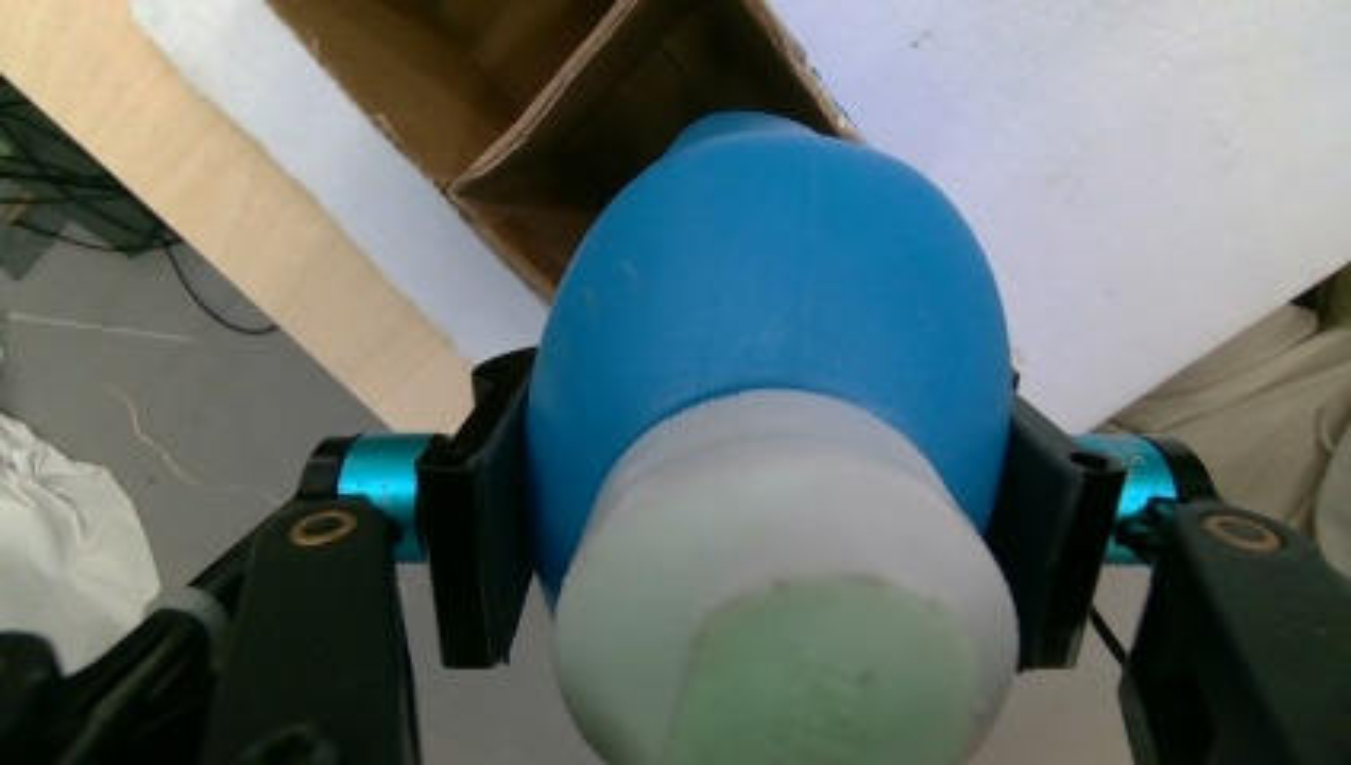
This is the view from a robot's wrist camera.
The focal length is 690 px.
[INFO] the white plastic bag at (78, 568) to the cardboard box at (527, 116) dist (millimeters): 1889
